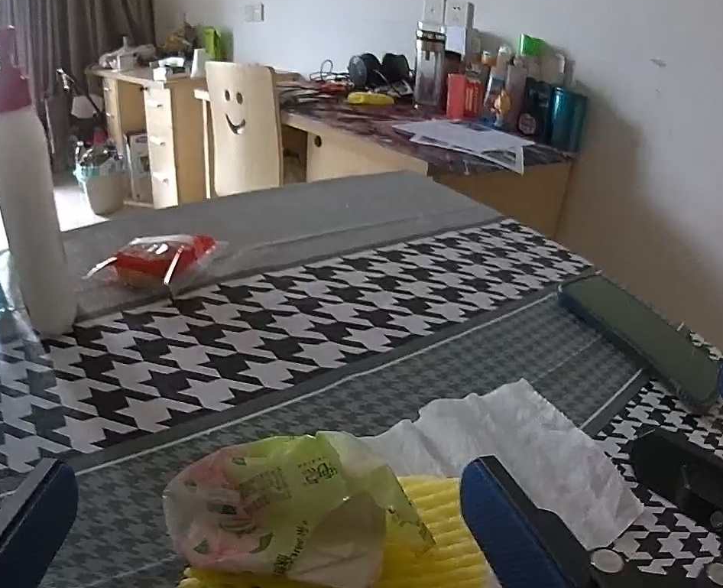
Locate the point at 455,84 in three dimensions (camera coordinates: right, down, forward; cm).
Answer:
(25.3, -52.2, 109.0)

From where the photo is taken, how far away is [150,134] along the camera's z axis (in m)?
1.806

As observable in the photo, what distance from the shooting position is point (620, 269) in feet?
3.428

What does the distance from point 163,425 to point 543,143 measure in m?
1.042

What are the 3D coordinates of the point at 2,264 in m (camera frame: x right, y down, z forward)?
(-0.307, -0.031, 0.321)

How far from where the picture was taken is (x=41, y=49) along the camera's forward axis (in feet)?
8.110

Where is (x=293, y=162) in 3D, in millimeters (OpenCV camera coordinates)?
(-151, -306, 1057)

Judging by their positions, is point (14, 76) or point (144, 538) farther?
point (14, 76)

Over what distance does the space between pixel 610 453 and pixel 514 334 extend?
0.115 metres

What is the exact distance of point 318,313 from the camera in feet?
1.039

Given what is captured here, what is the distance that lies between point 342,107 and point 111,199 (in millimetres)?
1722

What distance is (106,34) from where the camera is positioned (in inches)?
108.88

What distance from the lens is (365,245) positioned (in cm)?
41.4

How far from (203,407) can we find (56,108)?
123.50 inches

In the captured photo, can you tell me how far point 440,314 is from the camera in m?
0.334

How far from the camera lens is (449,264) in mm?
406

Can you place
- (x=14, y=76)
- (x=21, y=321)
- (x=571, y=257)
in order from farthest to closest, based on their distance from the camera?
(x=571, y=257), (x=21, y=321), (x=14, y=76)

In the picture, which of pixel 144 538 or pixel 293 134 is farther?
pixel 293 134

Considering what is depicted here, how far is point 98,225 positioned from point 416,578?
0.412m

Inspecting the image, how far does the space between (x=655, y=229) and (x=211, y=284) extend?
102.9 centimetres

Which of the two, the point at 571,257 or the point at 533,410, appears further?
the point at 571,257

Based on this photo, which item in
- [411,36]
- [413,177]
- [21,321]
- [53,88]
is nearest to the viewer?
[21,321]

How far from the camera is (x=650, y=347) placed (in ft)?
1.030
